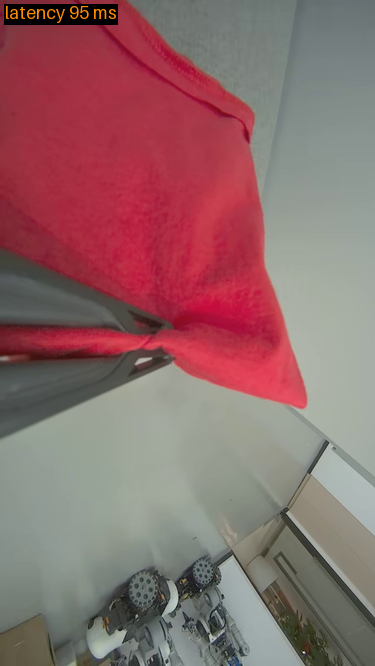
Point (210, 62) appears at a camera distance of 20.1 centimetres.
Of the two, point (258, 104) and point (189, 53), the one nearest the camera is point (189, 53).
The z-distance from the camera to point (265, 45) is 22.1 centimetres.
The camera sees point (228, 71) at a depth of 21.3 centimetres.
